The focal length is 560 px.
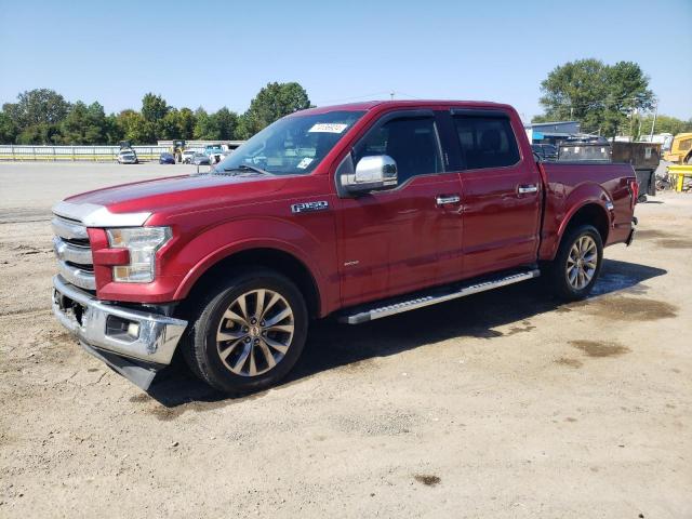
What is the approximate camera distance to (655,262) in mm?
8453

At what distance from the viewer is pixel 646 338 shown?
5059 mm

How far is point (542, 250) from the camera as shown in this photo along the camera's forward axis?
5695mm

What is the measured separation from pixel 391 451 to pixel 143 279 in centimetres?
180

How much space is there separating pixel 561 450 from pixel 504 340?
1.91m

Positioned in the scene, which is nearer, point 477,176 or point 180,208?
point 180,208

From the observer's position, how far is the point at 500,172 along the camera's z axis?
5195 mm

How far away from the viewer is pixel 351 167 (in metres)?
4.21

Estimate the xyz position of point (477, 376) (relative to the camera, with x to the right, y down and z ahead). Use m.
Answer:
(0.98, 0.87, 4.18)

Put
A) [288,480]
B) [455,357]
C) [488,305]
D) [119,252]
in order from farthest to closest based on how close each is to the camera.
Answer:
[488,305], [455,357], [119,252], [288,480]

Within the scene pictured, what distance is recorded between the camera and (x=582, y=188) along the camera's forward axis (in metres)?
5.94

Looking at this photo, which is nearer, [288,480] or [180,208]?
[288,480]

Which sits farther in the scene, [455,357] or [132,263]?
[455,357]

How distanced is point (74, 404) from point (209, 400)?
88cm

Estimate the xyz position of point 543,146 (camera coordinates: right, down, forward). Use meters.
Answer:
(6.50, -3.72, 18.55)

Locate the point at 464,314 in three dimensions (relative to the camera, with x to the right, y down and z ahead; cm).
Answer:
(122, 56, 580)

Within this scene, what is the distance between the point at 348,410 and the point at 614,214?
435 cm

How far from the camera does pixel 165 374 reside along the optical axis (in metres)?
4.18

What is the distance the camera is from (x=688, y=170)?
19.0 m

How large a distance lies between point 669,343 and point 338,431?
328 cm

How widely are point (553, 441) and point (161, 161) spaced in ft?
194

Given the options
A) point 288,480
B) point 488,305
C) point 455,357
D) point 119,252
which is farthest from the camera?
point 488,305

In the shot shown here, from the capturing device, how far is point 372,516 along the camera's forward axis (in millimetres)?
2604
